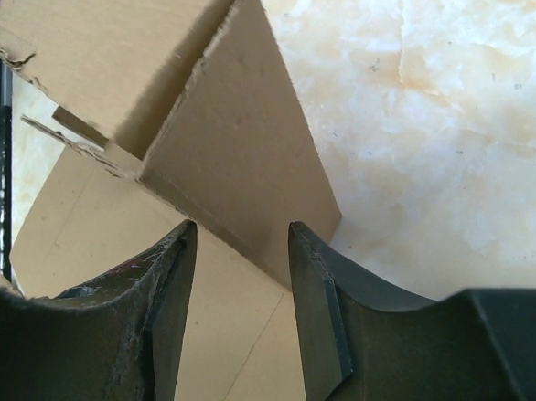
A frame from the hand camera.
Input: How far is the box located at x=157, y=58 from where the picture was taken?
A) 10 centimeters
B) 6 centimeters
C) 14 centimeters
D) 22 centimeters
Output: A
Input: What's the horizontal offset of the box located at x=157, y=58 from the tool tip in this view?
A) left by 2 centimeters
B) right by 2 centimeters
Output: A
